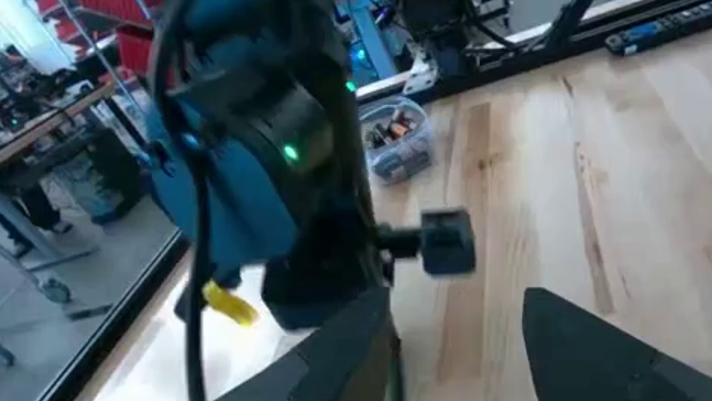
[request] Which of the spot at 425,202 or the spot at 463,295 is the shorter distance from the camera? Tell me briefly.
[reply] The spot at 463,295 is the nearer one.
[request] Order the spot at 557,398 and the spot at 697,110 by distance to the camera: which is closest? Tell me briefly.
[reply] It looks like the spot at 557,398 is nearer.
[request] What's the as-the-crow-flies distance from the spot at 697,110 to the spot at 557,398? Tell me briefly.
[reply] About 0.450 metres apart.
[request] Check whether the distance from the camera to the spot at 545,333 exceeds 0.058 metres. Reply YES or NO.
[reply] YES
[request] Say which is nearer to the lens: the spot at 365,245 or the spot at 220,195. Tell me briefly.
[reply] It looks like the spot at 220,195 is nearer.
